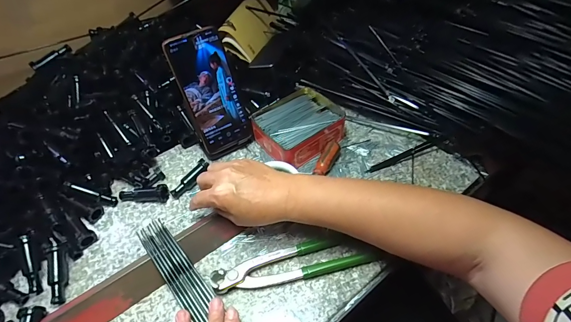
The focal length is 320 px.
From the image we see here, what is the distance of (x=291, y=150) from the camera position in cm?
45.6

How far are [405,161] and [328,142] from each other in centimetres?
12.0

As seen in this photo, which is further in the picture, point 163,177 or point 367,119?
point 367,119

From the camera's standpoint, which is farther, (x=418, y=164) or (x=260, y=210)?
(x=418, y=164)

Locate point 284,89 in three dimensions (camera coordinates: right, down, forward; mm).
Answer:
(-1, -127, 568)

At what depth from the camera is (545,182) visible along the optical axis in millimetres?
445

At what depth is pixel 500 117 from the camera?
0.434 metres

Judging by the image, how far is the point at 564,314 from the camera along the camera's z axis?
207 millimetres

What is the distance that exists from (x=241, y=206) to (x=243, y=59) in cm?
33.4

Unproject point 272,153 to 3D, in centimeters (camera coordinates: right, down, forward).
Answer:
(-2.0, -1.1, 48.5)

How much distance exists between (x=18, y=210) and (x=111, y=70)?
9.67 inches

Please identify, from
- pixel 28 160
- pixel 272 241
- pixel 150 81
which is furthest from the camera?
pixel 150 81

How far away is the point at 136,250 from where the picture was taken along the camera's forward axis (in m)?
0.410

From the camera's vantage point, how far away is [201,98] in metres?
0.456

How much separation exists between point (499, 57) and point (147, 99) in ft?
1.811

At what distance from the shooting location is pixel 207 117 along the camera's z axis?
469 millimetres

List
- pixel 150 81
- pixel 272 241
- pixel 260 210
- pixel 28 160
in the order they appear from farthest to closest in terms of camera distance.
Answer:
pixel 150 81 > pixel 28 160 > pixel 272 241 > pixel 260 210

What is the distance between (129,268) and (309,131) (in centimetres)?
29.7

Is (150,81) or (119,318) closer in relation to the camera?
(119,318)

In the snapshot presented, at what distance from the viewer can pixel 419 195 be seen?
31.8 centimetres

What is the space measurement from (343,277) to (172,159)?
0.319 meters

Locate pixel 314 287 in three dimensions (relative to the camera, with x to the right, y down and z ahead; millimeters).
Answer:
(33, 144, 363)

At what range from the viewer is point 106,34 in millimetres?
551
